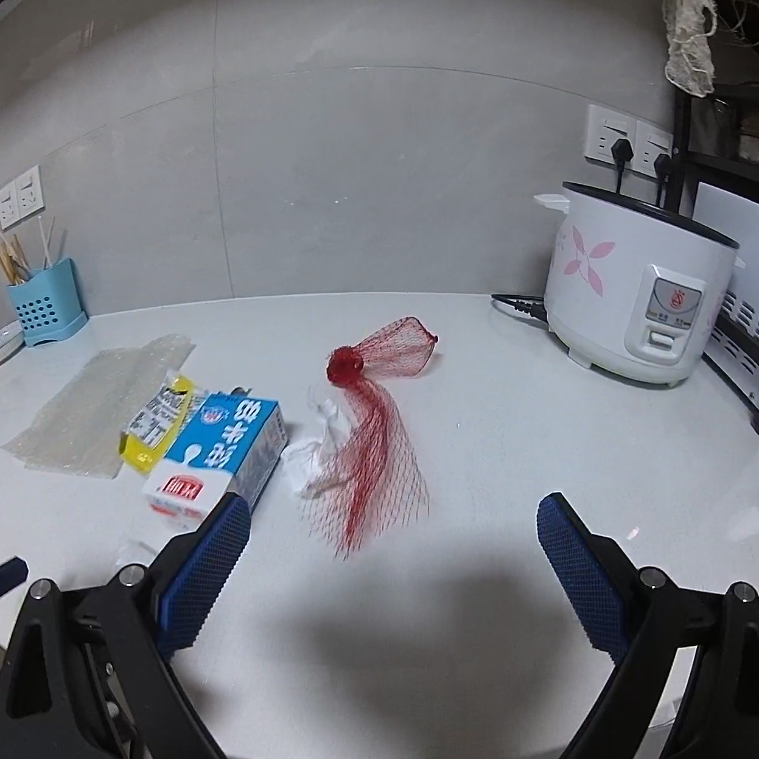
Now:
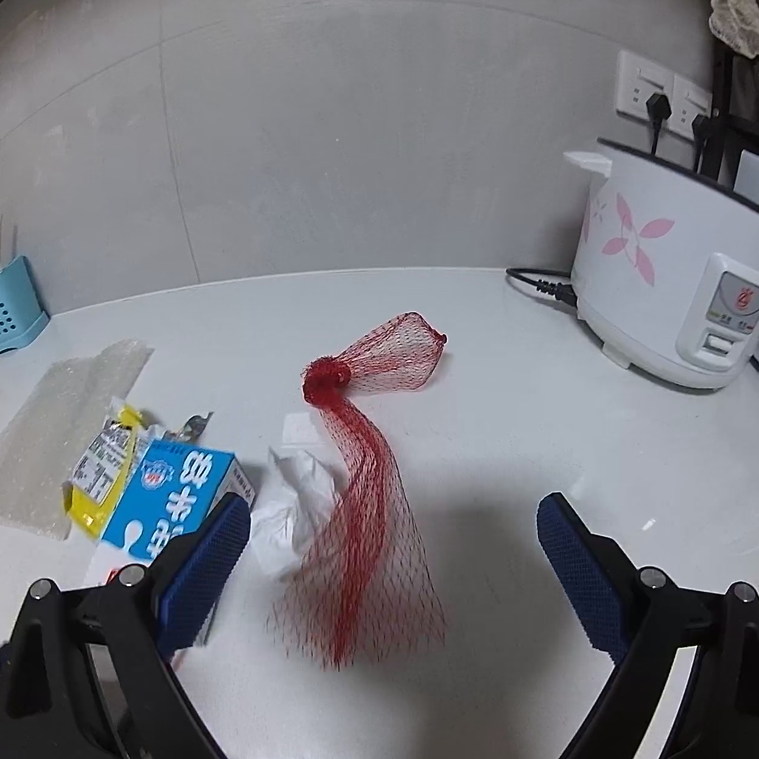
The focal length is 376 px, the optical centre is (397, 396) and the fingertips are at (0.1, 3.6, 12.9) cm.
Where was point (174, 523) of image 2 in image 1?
[228, 444]
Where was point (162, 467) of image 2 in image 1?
[219, 410]
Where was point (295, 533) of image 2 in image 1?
[320, 456]
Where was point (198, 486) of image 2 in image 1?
[248, 421]
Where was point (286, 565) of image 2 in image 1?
[312, 478]
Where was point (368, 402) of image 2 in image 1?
[376, 382]
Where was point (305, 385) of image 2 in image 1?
[329, 367]
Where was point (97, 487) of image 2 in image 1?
[151, 435]
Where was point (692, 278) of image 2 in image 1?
[632, 286]
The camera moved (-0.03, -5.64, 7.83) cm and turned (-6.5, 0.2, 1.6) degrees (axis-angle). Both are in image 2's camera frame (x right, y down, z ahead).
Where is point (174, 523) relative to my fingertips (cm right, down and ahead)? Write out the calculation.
Same point in image 1: (228, 444)
Lens distortion: too large to triangulate
Estimated depth ≈ 15.9 cm
Right of the camera ≈ -11.4 cm
Down from the camera ≈ 6.5 cm
Offset = (right, down, depth) − fingertips = (-11.4, 6.5, 15.9) − (0.1, 3.6, 12.9) = (-11.5, 2.9, 3.0) cm
Between the fingers? no
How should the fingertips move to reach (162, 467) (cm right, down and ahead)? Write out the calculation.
Same point in image 1: (219, 410)
Lens distortion: too large to triangulate
Estimated depth ≈ 18.3 cm
Right of the camera ≈ -13.5 cm
Down from the camera ≈ 4.1 cm
Offset = (right, down, depth) − fingertips = (-13.5, 4.1, 18.3) − (0.1, 3.6, 12.9) = (-13.6, 0.5, 5.4) cm
Between the fingers? no
